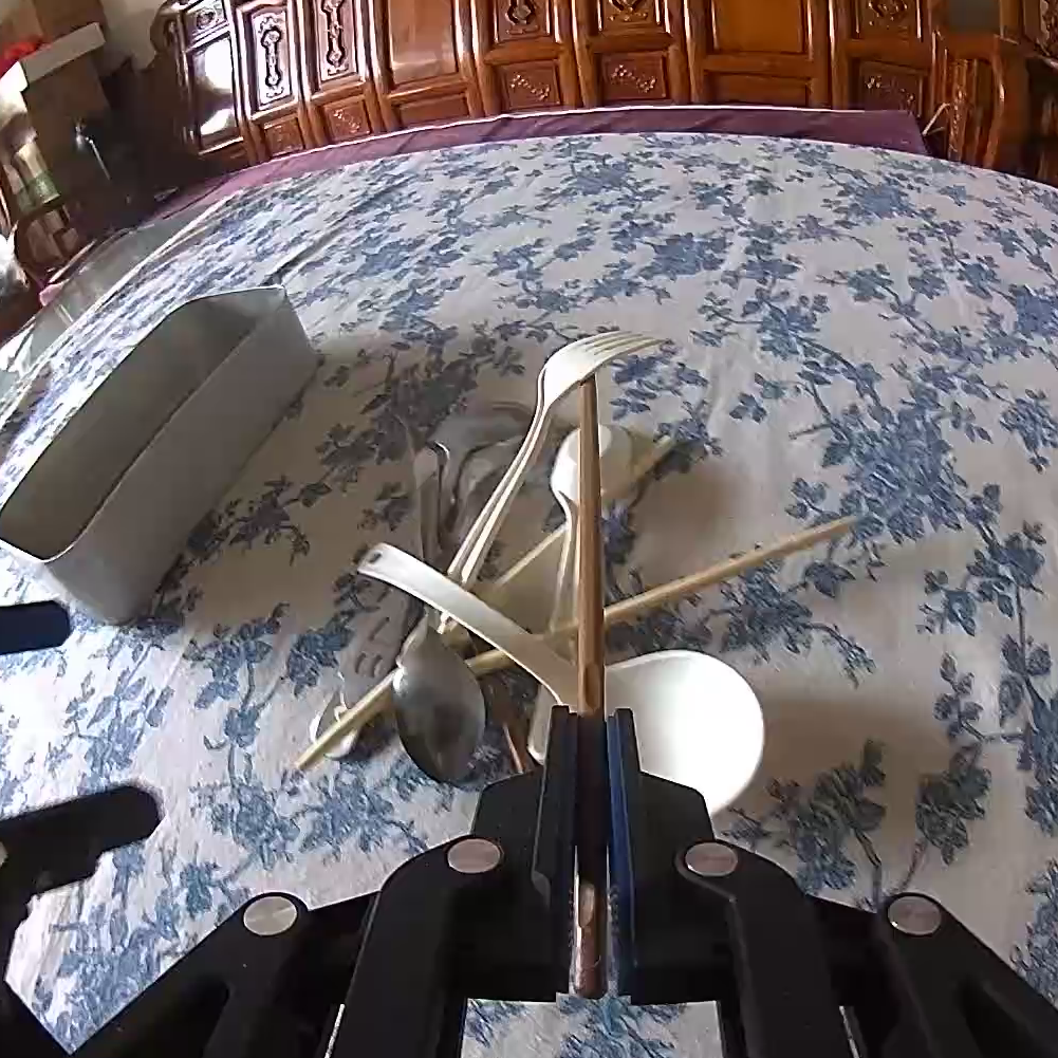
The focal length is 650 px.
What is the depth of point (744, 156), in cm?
48.4
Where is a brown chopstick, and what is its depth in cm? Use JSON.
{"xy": [587, 513], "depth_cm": 18.1}
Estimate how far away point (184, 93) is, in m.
1.218
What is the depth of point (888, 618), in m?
0.210
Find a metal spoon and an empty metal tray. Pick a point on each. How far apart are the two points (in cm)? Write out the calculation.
Metal spoon: at (437, 703), depth ~ 20.4 cm
Empty metal tray: at (172, 513), depth ~ 27.0 cm
Offset across the image ~ 16.9 cm
Depth offset = 27.0 - 20.4 = 6.6 cm
Total distance = sqrt(offset across the image**2 + depth offset**2) = sqrt(16.9**2 + 6.6**2) = 18.1 cm
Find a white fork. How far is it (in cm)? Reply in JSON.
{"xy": [563, 375], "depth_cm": 21.7}
